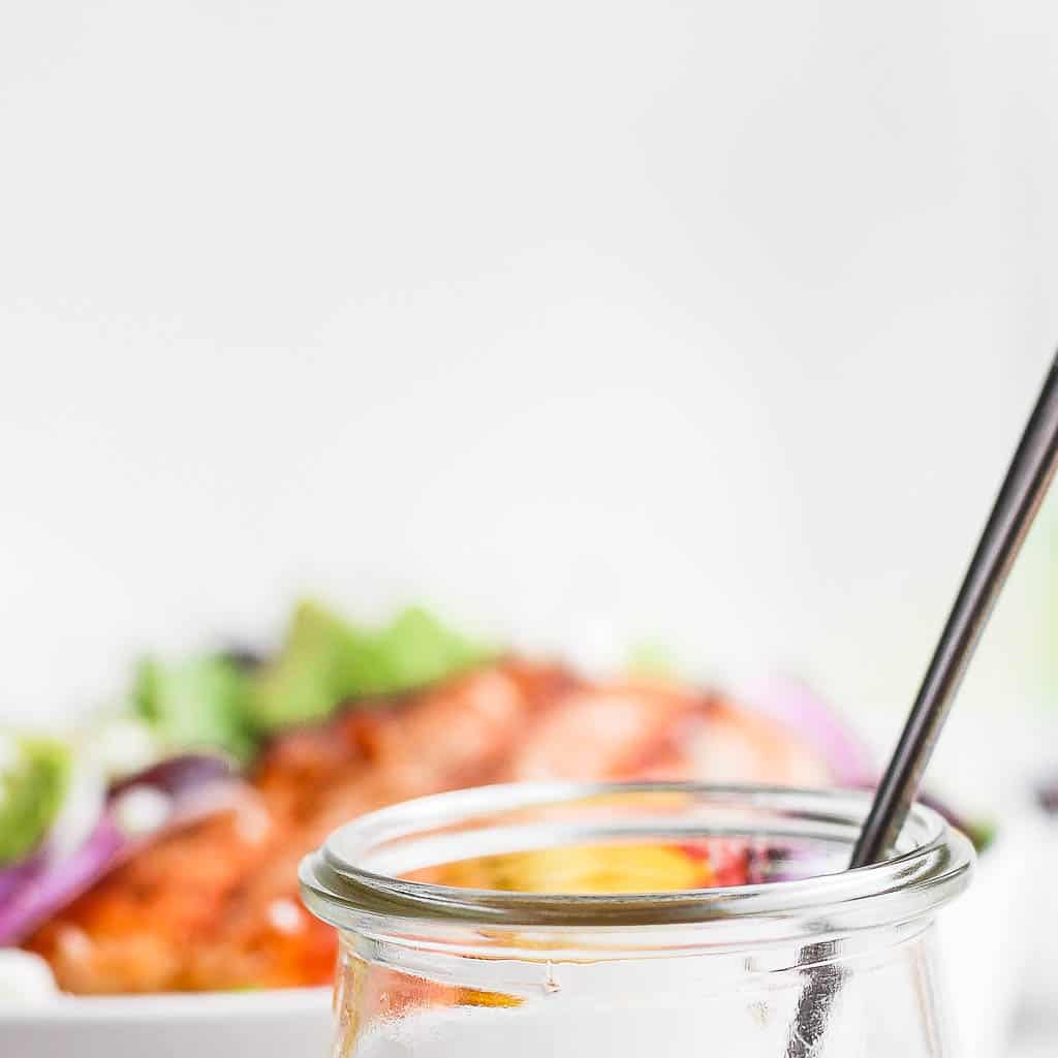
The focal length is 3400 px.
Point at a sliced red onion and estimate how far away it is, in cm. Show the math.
Pixel: (816, 727)
Edge pixels: (760, 681), (874, 780)
Size in the image = sqrt((874 - 760)**2 + (780 - 681)**2) = 151 px
Physical size ~ 2.4 cm
Depth = focal length * physical size / size in the image = 3400 * 2.4 / 151 = 54.0 cm
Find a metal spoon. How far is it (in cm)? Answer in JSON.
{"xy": [954, 664], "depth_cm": 33.3}
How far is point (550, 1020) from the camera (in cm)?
33.3
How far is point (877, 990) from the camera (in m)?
0.341
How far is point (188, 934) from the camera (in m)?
0.470
